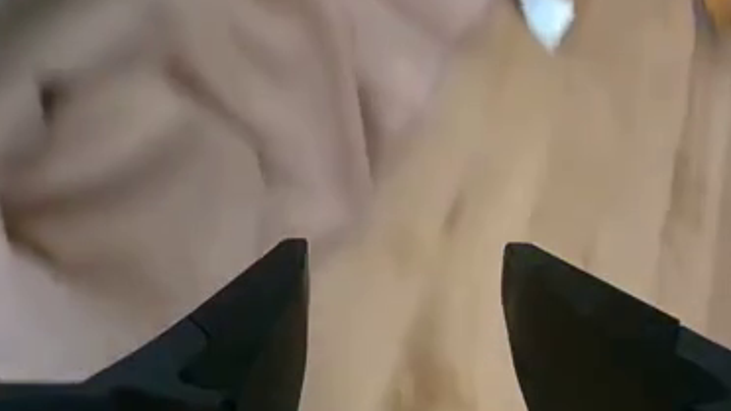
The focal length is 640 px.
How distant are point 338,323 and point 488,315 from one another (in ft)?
0.254

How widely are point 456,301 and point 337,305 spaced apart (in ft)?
0.198

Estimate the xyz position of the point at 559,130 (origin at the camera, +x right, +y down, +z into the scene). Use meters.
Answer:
(0.102, -0.040, 0.341)

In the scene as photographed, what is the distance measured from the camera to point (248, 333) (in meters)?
0.072

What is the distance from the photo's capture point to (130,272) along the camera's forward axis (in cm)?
19.0

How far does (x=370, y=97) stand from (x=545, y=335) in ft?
0.634

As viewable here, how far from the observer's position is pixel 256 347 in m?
0.069

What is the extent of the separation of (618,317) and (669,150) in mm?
354

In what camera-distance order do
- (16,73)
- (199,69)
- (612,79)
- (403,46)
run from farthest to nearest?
(612,79) → (403,46) → (199,69) → (16,73)

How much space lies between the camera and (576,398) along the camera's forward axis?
81mm

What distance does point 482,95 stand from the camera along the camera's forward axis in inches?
12.40

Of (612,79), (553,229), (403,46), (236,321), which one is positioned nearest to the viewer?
(236,321)

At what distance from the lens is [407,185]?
0.921 feet

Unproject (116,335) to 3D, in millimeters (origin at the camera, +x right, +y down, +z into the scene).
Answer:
(-69, 36, 174)

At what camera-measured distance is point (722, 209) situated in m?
0.414

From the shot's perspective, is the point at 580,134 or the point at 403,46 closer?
the point at 403,46

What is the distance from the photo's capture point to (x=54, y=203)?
0.167m

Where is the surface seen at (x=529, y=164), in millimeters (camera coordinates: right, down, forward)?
(82, -21, 325)

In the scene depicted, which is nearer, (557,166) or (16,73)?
(16,73)

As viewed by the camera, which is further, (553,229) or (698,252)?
(698,252)

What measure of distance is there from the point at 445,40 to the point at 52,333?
0.220 metres

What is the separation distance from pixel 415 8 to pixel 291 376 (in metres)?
0.239

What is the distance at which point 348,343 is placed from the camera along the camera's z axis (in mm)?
252
